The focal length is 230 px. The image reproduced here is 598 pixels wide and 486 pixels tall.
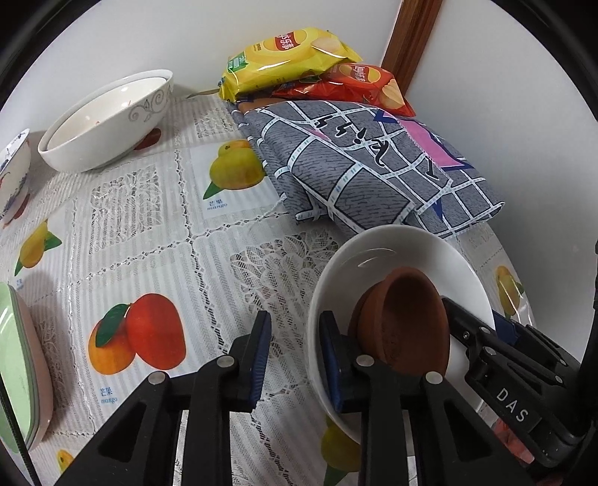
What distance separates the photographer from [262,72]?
0.213 metres

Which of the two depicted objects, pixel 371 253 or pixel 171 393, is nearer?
pixel 171 393

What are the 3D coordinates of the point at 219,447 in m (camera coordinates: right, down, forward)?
(-0.019, 0.046, 0.040)

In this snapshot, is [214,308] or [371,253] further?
[214,308]

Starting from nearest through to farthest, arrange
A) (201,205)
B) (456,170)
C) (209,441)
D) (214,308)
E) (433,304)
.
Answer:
1. (209,441)
2. (433,304)
3. (214,308)
4. (201,205)
5. (456,170)

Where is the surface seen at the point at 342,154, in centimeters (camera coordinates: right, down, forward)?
(3.1, -7.1, 14.1)

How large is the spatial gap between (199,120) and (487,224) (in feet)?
1.348

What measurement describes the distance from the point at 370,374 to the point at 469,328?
0.283 feet

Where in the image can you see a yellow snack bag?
(284, 60)

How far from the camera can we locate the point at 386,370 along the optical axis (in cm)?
6.9

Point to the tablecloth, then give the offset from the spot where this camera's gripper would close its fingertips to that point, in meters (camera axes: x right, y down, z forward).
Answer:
[150,224], offset (-0.118, -0.064, 0.029)

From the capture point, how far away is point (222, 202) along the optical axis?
0.180m

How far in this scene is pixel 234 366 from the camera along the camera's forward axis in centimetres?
7.2

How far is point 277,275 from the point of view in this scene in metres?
0.158

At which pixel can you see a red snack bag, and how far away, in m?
(355, 82), 0.240 m

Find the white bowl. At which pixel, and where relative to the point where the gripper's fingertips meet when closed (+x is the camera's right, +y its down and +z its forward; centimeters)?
(374,254), offset (4.3, -3.8, -1.0)

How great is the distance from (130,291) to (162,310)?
1.25 inches

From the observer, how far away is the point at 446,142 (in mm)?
238

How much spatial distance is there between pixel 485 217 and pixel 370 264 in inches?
7.80

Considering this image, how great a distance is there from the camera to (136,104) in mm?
138

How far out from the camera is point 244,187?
0.192 metres

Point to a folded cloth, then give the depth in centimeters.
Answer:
(355, 165), 13.5 centimeters
